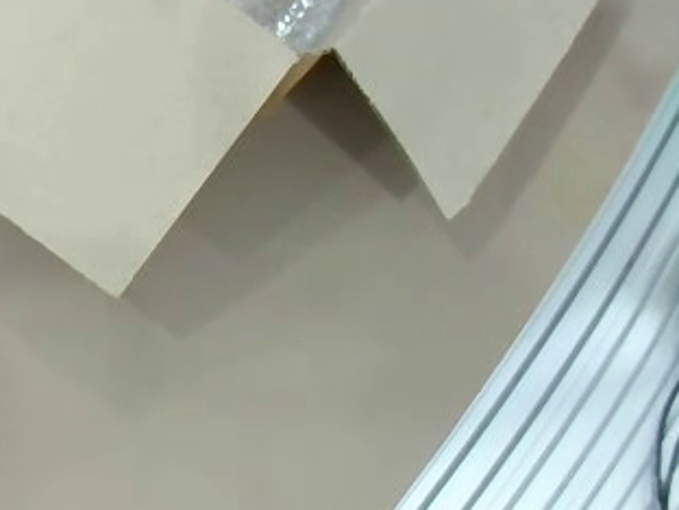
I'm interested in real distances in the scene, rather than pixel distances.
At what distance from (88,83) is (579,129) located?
289 millimetres

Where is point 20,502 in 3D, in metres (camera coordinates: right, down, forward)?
(-0.157, 0.122, 0.356)

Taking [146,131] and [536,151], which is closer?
[146,131]

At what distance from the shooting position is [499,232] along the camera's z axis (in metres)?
0.438

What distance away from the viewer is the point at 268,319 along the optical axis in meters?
0.398

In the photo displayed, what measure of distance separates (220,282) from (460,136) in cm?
13.8

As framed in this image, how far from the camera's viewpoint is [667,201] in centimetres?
65.4

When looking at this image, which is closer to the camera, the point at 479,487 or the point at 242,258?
the point at 242,258

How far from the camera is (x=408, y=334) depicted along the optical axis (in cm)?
41.8

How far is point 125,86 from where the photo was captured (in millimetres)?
305

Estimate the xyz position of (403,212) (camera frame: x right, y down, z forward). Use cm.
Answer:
(3.5, -2.3, 42.2)

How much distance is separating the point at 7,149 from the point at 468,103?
208 mm

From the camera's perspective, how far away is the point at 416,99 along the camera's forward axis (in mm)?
339

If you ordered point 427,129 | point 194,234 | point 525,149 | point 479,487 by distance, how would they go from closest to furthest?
point 427,129 < point 194,234 < point 525,149 < point 479,487

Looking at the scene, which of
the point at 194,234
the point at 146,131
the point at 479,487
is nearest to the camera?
the point at 146,131

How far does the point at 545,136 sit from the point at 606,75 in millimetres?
65

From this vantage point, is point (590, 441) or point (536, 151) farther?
point (590, 441)

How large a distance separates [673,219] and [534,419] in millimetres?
220

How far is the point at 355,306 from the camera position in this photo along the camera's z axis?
411 mm

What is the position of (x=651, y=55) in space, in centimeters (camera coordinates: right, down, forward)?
(20.5, -13.0, 48.0)

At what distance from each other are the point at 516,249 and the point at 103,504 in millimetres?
262

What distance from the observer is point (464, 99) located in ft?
1.188

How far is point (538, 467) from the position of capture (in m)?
0.597
